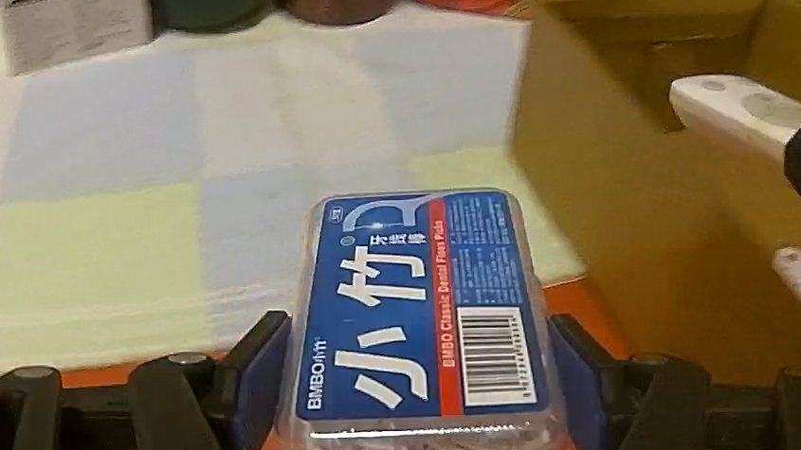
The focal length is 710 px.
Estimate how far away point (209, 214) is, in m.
0.436
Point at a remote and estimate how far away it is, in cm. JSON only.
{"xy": [735, 107], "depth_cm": 19.4}
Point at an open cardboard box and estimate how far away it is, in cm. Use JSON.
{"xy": [630, 121], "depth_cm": 34.8}
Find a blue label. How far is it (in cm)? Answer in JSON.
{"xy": [427, 312], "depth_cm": 14.1}
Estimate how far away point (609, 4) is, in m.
0.450
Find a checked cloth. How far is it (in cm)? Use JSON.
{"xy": [109, 197], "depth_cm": 43.6}
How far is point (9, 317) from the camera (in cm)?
34.8
